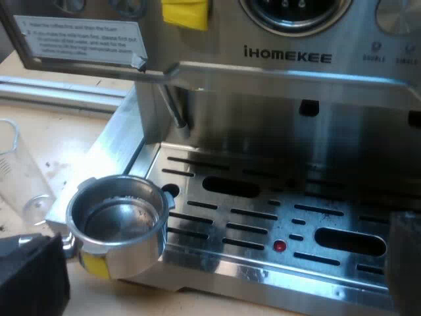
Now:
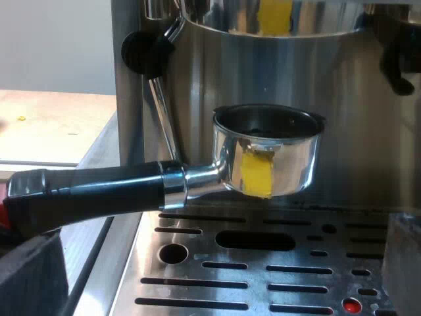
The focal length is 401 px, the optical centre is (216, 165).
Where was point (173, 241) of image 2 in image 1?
[172, 181]
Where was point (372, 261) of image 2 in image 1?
[312, 213]
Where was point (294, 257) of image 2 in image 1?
[254, 204]
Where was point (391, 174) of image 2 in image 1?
[349, 145]
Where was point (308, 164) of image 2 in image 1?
moved
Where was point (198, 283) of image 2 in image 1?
[181, 216]
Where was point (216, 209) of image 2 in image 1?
[210, 156]
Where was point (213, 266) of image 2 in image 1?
[194, 204]
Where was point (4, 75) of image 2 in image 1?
out of view
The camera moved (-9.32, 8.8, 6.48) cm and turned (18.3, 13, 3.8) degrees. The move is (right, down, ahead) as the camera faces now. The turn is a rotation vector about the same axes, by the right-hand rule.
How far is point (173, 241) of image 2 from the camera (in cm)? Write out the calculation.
In image 1: (172, 181)
Lens distortion: small
Corrected for the turn = (172, 181) rotated by (-18.3, -13, -3.8) degrees = (74, 328)
Shift in x = 74 - 173 = -99 px
Pixels from centre = 74 - 216 = -142 px
Depth = (focal length * move right - pixels from centre * move ahead) / shift = (401 * (-9.32) - (-142) * 6.48) / (-99) = (-3737.32 - (-920.16)) / (-99) = -2817.16 / (-99) = 28.5 cm
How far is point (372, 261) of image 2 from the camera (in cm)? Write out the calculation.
In image 1: (312, 213)
Lens distortion: small
Corrected for the turn = (312, 213) rotated by (-18.3, -13, -3.8) degrees = (231, 346)
Shift in x = 231 - 372 = -141 px
Pixels from centre = 231 - 216 = 15 px
Depth = (focal length * move right - pixels from centre * move ahead) / shift = (401 * (-9.32) - 15 * 6.48) / (-141) = (-3737.32 - 97.2) / (-141) = -3834.52 / (-141) = 27.2 cm
